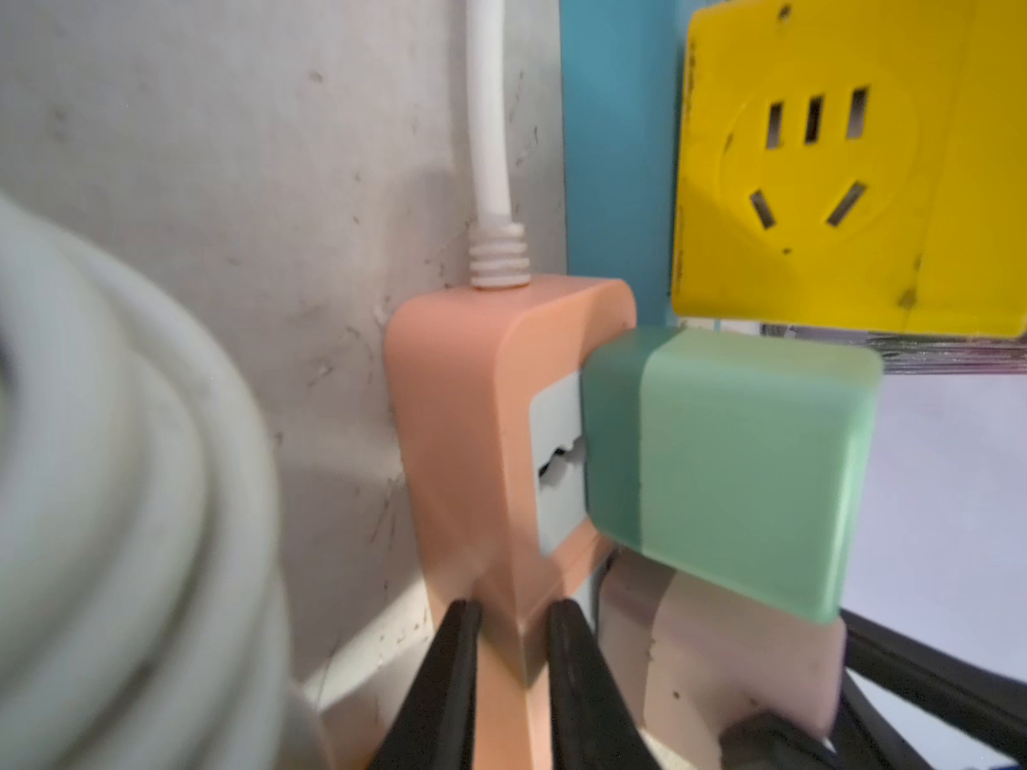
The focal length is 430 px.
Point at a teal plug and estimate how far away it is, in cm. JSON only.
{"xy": [726, 423], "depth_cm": 7.1}
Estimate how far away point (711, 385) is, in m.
0.071
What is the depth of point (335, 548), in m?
0.087
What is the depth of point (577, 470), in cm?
9.2
